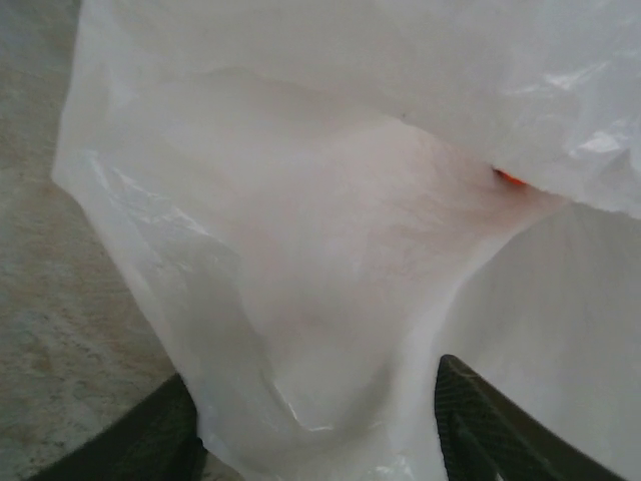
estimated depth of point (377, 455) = 12.8 cm.
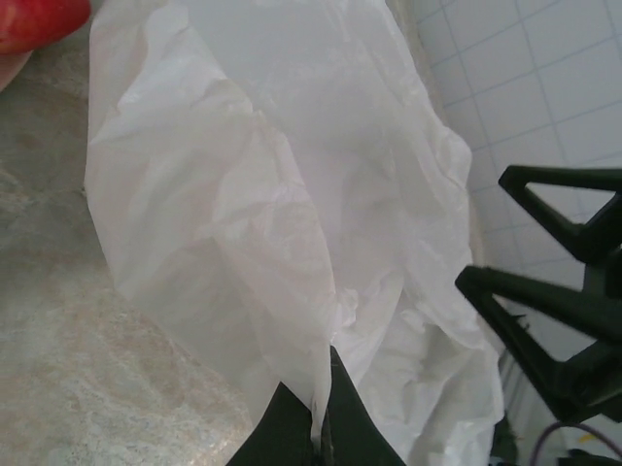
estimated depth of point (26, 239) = 15.8 cm.
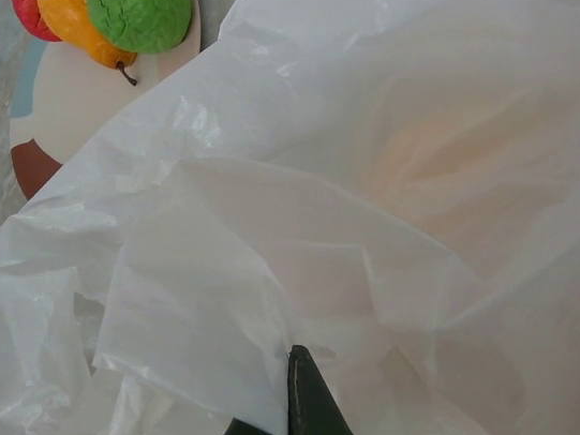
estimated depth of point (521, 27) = 19.3 cm.
